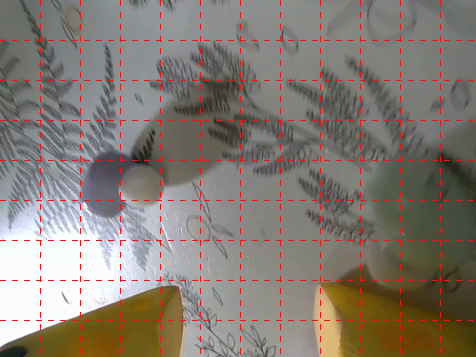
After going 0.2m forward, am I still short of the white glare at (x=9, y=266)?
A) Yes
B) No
B) No
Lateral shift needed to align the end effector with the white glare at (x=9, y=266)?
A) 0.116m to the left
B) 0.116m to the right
A) 0.116m to the left
